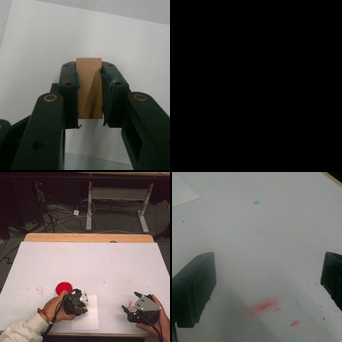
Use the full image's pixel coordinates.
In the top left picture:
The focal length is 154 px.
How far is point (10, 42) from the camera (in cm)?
11.4
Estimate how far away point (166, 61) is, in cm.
11.2
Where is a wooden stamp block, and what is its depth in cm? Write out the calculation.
Location: (89, 86)
Edges: (88, 58), (89, 118)
Span in the image = √((89 − 88)² + (118 − 58)²) = 60 px
True span ≈ 3.8 cm
Distance = focal length × true span ÷ span in the image = 154 × 3.8 ÷ 60 = 9.8 cm
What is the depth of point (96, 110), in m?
0.10
